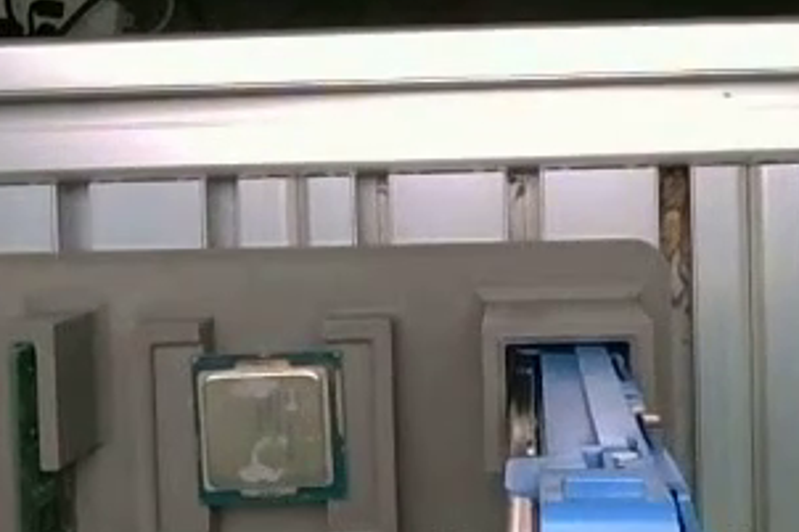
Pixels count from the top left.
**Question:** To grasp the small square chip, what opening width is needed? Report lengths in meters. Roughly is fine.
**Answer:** roughly 0.03 m

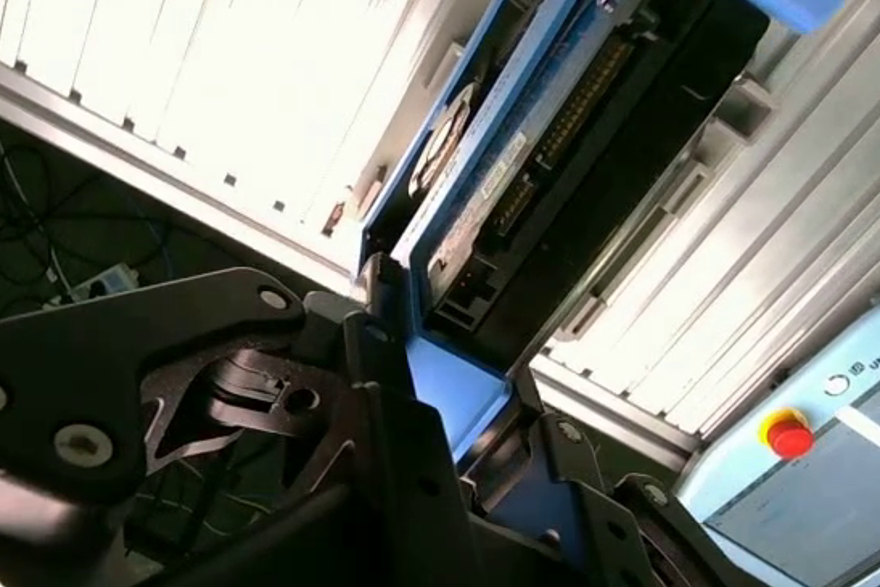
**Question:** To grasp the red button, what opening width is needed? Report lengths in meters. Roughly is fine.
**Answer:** roughly 0.03 m

